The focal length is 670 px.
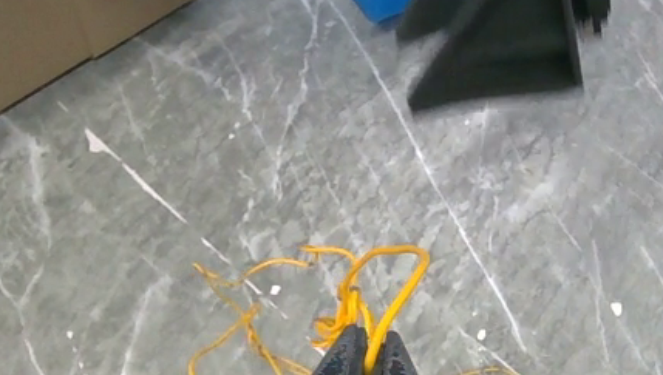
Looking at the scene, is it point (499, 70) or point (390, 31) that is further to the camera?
point (390, 31)

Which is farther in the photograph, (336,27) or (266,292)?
(336,27)

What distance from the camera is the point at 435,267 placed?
46.3 cm

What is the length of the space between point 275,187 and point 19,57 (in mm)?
179

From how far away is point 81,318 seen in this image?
1.399ft

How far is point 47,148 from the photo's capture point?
48.1 cm

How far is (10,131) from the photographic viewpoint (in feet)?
1.589

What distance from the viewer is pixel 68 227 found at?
45.5cm

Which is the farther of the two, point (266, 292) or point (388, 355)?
point (266, 292)

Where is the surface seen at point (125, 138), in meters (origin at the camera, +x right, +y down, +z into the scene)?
(-0.142, -0.033, 0.490)

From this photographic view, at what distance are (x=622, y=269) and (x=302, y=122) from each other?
0.263 meters

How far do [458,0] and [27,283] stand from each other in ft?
1.028

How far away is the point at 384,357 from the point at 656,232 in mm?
444

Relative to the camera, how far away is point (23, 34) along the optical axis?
44.4cm

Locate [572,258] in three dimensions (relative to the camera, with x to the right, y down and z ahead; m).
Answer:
(0.179, 0.052, 0.476)

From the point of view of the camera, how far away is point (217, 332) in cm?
42.9

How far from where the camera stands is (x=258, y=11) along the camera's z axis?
0.557 m

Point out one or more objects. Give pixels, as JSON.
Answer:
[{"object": "thin orange-yellow cables", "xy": [356, 304]}]
